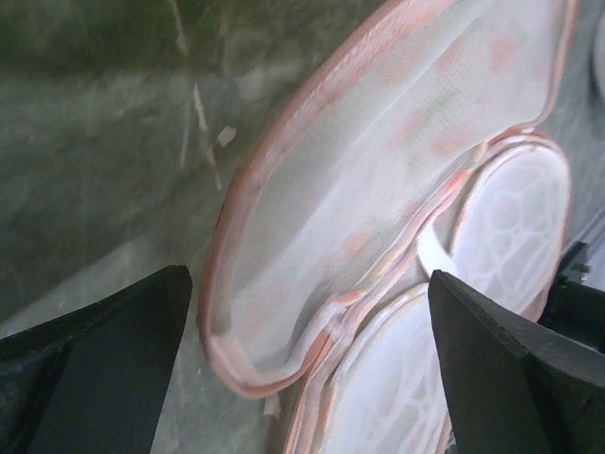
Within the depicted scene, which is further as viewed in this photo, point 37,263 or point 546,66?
point 546,66

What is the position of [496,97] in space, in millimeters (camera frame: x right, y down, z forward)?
(115, -76, 268)

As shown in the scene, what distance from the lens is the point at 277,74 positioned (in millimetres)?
196

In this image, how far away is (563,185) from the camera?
36.5cm

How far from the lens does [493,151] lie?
310 mm

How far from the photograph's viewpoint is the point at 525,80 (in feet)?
0.92

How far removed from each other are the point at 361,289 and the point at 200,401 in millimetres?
96

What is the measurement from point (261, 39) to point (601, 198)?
1.873 feet

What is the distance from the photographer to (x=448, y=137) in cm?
26.3

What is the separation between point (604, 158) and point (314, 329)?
0.51 m

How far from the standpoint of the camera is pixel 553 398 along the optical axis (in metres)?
0.07

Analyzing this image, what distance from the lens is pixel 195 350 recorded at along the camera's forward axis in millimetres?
201

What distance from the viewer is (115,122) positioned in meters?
0.16

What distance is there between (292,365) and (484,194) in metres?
0.18

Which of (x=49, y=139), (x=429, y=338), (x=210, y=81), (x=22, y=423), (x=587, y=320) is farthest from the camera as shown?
(x=587, y=320)

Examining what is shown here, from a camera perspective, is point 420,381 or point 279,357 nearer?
point 279,357

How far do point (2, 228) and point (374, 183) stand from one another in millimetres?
162

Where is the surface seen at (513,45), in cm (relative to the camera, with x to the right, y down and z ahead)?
(12.0, -10.2, 25.6)

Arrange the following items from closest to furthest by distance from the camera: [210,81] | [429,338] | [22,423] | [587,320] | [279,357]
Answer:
[22,423] < [210,81] < [279,357] < [429,338] < [587,320]

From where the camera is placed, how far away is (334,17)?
0.21m

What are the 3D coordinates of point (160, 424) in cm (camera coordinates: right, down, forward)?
(-5.9, 8.2, 19.7)
